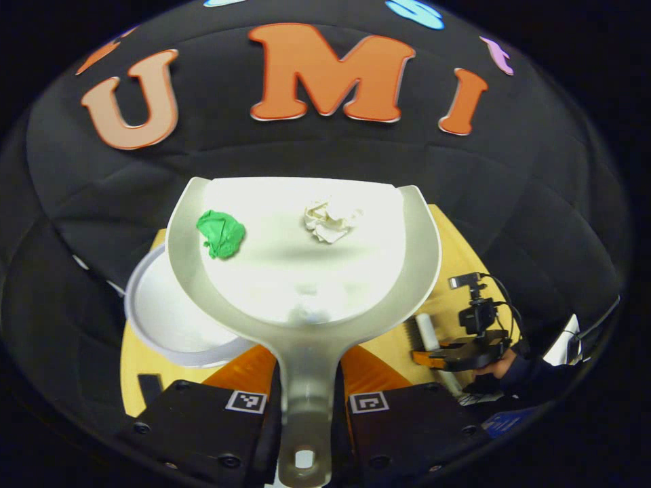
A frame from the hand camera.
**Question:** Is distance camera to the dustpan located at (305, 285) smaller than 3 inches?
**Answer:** Nope.

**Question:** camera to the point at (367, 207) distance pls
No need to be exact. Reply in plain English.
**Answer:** Somewhere near 7 inches.

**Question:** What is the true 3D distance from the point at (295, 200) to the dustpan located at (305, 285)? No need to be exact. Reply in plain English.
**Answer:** My estimate is 3 inches.

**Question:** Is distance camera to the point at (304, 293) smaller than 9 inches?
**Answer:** Yep.

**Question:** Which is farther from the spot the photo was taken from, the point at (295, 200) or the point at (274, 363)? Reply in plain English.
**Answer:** Looks like the point at (295, 200).

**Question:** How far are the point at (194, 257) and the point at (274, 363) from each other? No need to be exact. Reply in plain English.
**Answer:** 4 inches

